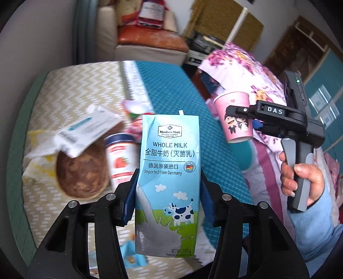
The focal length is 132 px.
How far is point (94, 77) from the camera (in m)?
0.324
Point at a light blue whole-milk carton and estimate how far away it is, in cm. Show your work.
Pixel: (168, 178)
Opposite edges: (137, 182), (200, 185)
Size in the image = √((200 − 137)² + (185 − 182)²) = 63 px
True size ≈ 4.7 cm
Distance = focal length × true size ÷ size in the image = 132 × 4.7 ÷ 63 = 9.8 cm
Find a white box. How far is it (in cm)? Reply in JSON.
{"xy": [85, 131], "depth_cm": 17.8}
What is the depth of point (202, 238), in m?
0.196
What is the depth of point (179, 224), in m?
0.083
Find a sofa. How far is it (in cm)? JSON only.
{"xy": [150, 43], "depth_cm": 86.2}
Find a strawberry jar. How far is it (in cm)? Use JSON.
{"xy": [120, 159], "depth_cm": 18.5}
